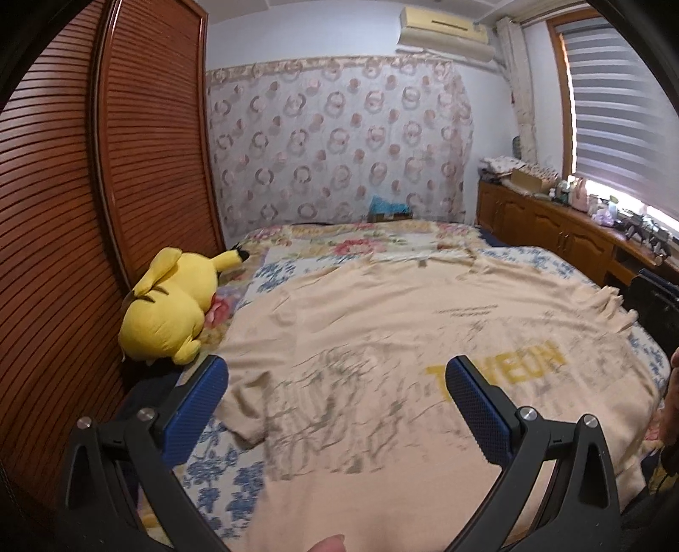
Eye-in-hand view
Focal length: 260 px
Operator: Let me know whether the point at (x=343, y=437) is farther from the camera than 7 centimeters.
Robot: Yep
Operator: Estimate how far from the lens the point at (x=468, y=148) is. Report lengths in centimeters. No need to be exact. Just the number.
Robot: 190
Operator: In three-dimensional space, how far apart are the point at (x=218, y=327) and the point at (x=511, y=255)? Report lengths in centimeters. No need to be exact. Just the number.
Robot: 76
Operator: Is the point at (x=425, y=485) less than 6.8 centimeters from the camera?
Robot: Nope
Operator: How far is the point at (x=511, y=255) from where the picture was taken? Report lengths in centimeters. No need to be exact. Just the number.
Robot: 48
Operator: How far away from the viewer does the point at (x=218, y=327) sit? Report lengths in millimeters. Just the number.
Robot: 671
